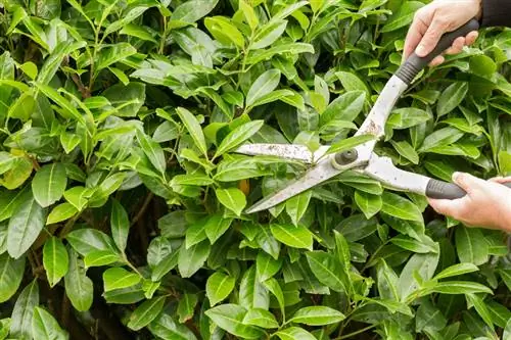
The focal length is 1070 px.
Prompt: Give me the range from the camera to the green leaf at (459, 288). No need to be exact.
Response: 1.6 meters

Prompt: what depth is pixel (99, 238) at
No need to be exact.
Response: 1.7 meters

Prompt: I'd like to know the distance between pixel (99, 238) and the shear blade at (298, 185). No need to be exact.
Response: 0.3 meters

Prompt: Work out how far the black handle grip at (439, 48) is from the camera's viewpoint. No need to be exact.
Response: 1.8 meters

